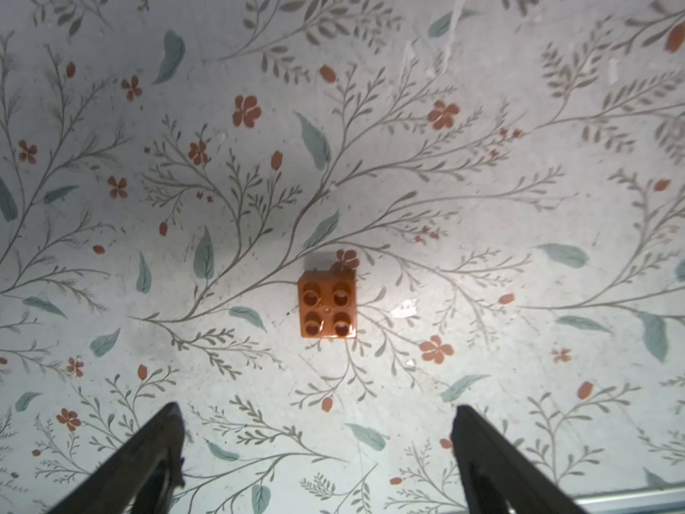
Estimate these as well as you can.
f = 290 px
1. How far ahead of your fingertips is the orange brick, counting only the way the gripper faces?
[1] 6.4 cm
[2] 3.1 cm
[1] 6.4 cm
